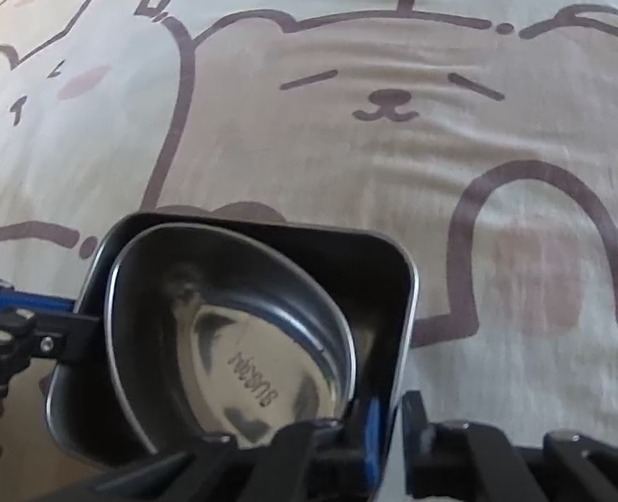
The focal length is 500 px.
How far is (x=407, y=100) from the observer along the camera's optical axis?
0.275 m

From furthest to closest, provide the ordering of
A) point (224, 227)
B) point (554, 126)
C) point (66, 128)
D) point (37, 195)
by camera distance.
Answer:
point (66, 128)
point (37, 195)
point (554, 126)
point (224, 227)

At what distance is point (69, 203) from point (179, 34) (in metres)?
0.163

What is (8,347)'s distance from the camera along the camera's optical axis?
5.41 inches

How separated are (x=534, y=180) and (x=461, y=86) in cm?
7.8

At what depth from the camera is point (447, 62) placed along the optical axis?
0.285m

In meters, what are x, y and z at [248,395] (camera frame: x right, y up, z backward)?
(-0.024, -0.055, -0.187)

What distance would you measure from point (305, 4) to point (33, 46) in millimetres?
305

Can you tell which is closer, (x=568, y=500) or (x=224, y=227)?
(x=568, y=500)

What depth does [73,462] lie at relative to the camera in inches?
8.36

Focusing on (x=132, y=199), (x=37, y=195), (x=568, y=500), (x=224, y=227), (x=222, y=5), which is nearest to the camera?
(x=568, y=500)

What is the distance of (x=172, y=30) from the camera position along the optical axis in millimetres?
372

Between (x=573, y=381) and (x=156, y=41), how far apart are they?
0.376 m

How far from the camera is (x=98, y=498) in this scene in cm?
6.4

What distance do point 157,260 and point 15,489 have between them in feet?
0.523

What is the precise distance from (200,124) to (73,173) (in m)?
0.096

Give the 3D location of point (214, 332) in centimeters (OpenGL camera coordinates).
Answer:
(-3.8, -3.1, -19.2)

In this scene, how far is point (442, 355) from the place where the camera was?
7.84 inches

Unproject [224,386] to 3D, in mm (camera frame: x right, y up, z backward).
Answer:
(-34, -52, -188)

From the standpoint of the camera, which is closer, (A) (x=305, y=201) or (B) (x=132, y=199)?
(A) (x=305, y=201)

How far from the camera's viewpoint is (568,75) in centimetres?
26.2

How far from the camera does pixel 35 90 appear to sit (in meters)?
0.386

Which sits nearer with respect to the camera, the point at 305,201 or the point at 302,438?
the point at 302,438
